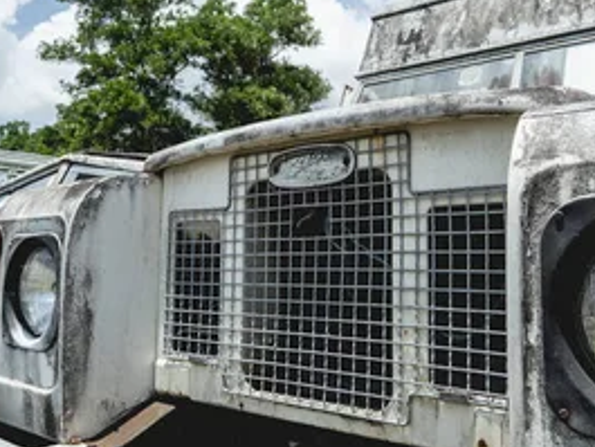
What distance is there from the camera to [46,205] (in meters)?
2.23

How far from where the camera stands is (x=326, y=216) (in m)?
1.71

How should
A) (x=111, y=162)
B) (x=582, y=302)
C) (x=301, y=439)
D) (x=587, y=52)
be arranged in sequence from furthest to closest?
(x=111, y=162)
(x=587, y=52)
(x=301, y=439)
(x=582, y=302)

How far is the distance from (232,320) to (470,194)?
2.61 feet

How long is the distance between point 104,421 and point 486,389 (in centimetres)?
122

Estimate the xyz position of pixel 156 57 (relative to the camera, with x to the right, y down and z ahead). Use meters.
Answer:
(-4.33, -5.14, 21.06)

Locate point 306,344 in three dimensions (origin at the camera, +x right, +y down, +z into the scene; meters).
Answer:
(0.03, 0.32, 1.76)

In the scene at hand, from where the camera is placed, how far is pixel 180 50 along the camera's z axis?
68.8 feet

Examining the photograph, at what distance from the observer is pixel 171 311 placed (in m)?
2.13

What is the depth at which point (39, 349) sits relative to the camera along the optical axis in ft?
7.05

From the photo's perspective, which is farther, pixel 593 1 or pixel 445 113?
pixel 593 1

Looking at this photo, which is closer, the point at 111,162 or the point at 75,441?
the point at 75,441

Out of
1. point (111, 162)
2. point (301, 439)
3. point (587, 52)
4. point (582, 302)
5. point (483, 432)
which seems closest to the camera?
point (582, 302)

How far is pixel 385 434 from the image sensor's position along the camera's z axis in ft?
4.98

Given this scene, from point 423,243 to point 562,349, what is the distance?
0.51 m

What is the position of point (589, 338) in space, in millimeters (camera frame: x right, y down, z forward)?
(464, 182, 1041)

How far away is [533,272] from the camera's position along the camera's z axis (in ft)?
3.54

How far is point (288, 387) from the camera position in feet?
5.81

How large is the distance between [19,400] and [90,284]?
1.68 feet

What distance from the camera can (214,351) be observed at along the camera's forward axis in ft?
6.51

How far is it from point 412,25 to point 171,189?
1.61 meters

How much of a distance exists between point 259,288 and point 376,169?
0.51 m

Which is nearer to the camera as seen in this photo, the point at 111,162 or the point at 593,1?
the point at 593,1
